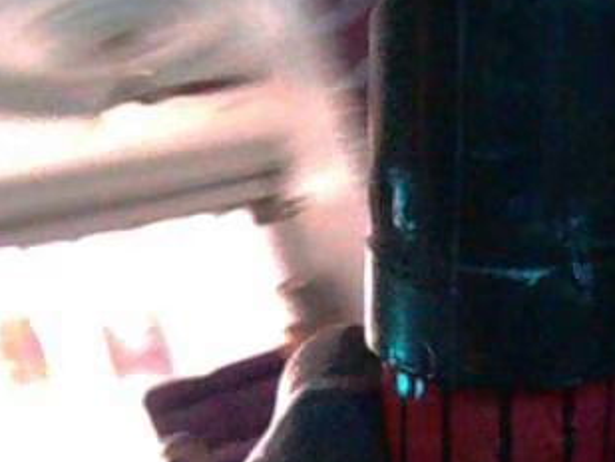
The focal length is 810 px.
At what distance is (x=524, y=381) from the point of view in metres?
0.058

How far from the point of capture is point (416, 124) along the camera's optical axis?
6.1 centimetres

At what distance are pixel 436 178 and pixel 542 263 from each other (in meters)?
0.010

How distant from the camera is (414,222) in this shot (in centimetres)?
6.1

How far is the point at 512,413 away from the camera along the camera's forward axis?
2.33 inches

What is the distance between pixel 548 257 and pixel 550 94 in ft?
0.038

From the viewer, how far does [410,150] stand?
61 millimetres

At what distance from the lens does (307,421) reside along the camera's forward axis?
0.227 feet

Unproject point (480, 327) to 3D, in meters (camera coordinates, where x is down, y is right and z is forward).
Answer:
(0.007, 0.013, 0.059)

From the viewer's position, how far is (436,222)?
0.060m

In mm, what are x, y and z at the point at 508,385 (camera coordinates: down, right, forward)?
(12, 15, 59)

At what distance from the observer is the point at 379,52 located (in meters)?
0.065

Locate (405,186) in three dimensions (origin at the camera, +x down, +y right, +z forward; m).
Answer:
(-0.003, 0.008, 0.062)

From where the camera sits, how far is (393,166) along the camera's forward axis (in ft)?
0.208
